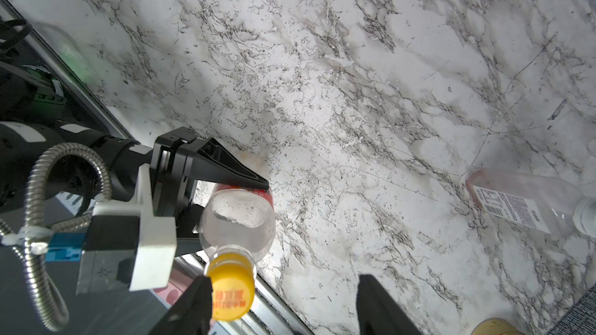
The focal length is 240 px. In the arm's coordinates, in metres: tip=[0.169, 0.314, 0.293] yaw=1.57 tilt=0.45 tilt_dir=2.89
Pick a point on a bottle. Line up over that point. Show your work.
Bottle: at (240, 210)
Going straight down, the gripper lands at: (273, 209)
Gap right in the picture ≈ -0.028 m
Gap up in the picture ≈ 0.002 m
Picture right, in the arm's axes = (cos(yaw), sin(yaw)) = (cos(1.57), sin(1.57)) = (0.001, 1.000)
Picture up, in the arm's axes = (-sin(yaw), cos(yaw)) = (-1.000, 0.001)
Move = gap right × picture right + gap up × picture up = -0.028 × (0.001, 1.000) + 0.002 × (-1.000, 0.001) = (-0.002, -0.028) m
Goal = tip + move = (0.169, 0.314) + (-0.002, -0.028) = (0.167, 0.286) m
Distance to move = √((-0.002)² + (-0.028)²) = 0.028 m
Already lined up (within 0.02 m)? 0.028 ≥ 0.02, so no
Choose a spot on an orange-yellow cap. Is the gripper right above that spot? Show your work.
Orange-yellow cap: at (230, 269)
Going straight down, the gripper lands at: (273, 209)
Gap right in the picture ≈ -0.029 m
Gap up in the picture ≈ -0.014 m
Picture right, in the arm's axes = (cos(yaw), sin(yaw)) = (cos(1.57), sin(1.57)) = (0.001, 1.000)
Picture up, in the arm's axes = (-sin(yaw), cos(yaw)) = (-1.000, 0.001)
Move = gap right × picture right + gap up × picture up = -0.029 × (0.001, 1.000) + (-0.014) × (-1.000, 0.001) = (0.014, -0.029) m
Goal = tip + move = (0.169, 0.314) + (0.014, -0.029) = (0.183, 0.285) m
Distance to move = √(0.014² + (-0.029)²) = 0.032 m
Lined up (within 0.02 m)? 0.032 ≥ 0.02, so no
